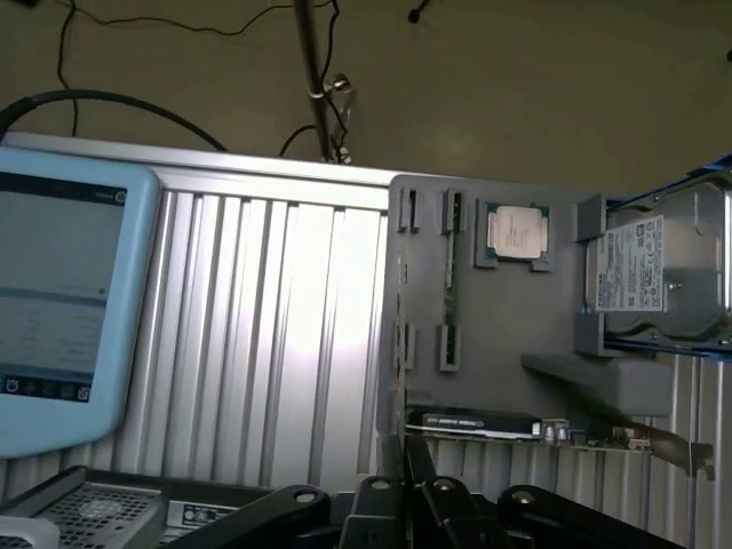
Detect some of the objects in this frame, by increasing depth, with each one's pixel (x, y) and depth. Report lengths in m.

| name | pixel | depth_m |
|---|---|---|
| metal server chassis | [371, 484] | 0.109 |
| hard disk drive | [658, 275] | 0.286 |
| light blue tablet device | [77, 233] | 0.343 |
| computer processor chip | [518, 232] | 0.367 |
| metal server chassis | [255, 363] | 0.371 |

